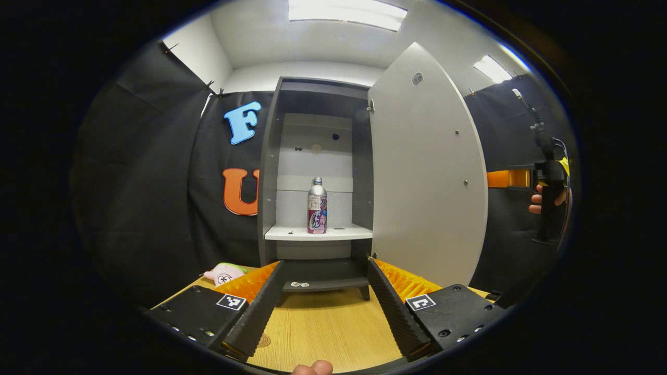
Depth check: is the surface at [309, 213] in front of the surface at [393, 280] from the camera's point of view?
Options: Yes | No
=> No
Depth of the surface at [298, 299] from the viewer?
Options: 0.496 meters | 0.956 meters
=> 0.496 meters
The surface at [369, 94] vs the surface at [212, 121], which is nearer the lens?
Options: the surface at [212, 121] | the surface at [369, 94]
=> the surface at [369, 94]
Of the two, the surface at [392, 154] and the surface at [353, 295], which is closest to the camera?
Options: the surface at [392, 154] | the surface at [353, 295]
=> the surface at [392, 154]
